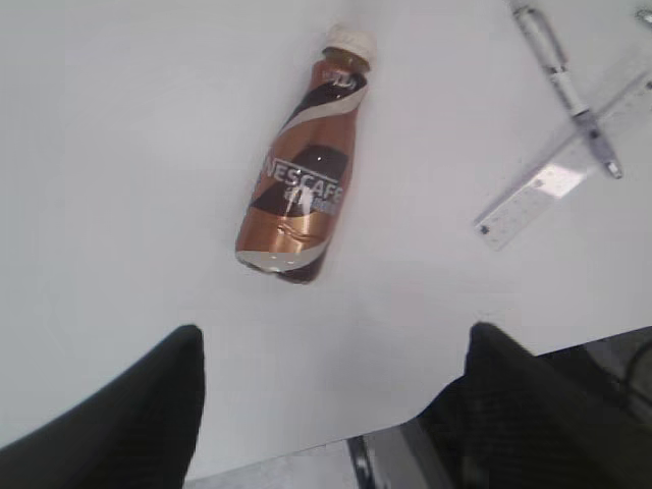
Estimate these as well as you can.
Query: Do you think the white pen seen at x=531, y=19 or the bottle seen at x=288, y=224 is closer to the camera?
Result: bottle
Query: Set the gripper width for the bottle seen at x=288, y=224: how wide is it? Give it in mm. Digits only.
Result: 49
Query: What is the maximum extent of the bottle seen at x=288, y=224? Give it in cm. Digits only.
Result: 15.7
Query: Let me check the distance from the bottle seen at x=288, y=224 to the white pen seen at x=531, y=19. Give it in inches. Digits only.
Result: 8.7
